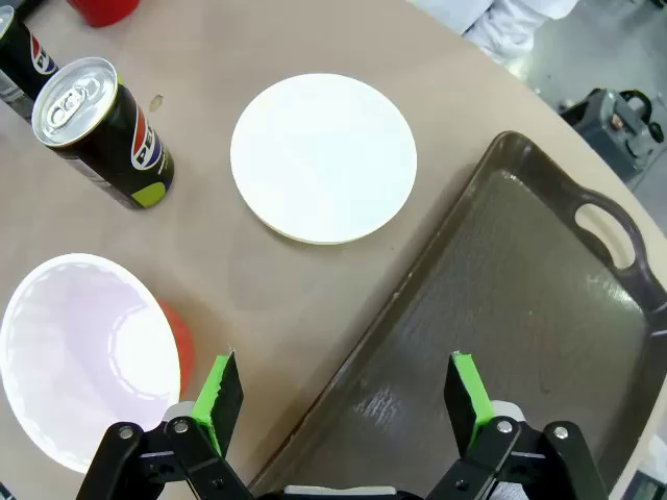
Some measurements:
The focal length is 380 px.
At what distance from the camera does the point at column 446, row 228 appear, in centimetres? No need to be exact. approx. 26 cm
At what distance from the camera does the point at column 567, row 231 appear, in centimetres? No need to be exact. approx. 29 cm
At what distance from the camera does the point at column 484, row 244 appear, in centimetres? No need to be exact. approx. 28 cm
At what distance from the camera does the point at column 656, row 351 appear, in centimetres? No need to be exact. approx. 28 cm
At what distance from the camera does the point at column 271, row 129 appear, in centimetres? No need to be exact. approx. 22 cm
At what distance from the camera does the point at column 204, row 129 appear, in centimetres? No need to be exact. approx. 27 cm
